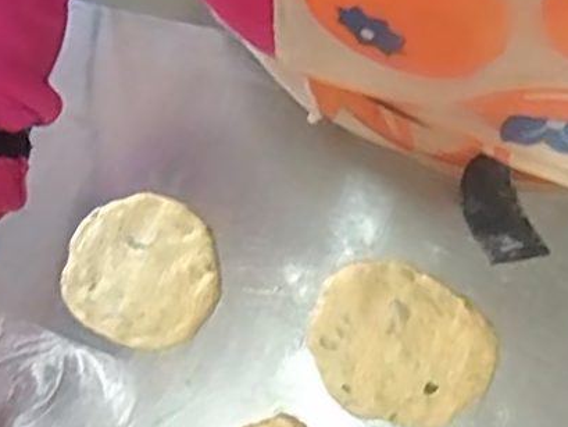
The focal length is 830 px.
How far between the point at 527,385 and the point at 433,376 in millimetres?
63

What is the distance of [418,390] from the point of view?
0.517m

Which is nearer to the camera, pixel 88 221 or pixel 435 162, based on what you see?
pixel 435 162

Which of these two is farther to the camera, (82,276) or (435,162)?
(82,276)

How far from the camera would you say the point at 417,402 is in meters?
0.516

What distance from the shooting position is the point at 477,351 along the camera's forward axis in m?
0.519

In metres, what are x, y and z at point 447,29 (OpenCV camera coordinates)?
(0.050, -0.056, 0.251)

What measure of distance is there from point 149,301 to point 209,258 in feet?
0.154

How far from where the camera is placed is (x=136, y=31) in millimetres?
603

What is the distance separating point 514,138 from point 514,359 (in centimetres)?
24.4

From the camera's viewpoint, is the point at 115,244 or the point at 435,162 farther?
the point at 115,244

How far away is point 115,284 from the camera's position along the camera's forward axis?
0.541m

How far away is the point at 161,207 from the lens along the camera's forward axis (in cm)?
55.4

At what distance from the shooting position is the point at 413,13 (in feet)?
0.825

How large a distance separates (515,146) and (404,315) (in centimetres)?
21.7

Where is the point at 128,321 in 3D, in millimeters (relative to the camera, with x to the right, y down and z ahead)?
(-99, 69, 534)

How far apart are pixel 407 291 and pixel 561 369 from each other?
11.0 cm

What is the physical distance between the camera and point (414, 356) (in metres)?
0.522

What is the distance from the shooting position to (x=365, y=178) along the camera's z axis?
22.20 inches

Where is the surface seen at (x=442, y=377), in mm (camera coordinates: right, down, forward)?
(98, 102, 518)

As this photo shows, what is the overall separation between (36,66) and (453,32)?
0.228 meters
